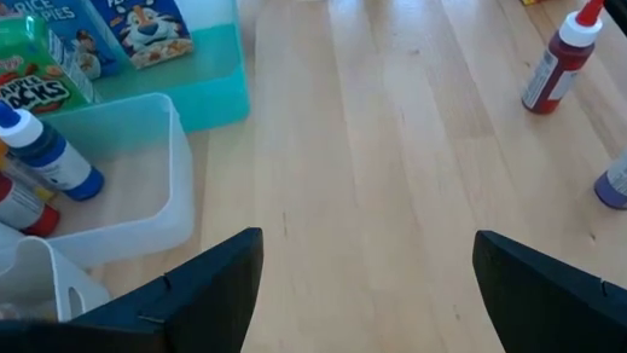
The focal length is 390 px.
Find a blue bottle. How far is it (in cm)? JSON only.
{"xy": [39, 145], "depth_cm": 30.4}
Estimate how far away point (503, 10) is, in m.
0.471
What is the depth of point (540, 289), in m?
0.077
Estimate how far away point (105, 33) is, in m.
0.411
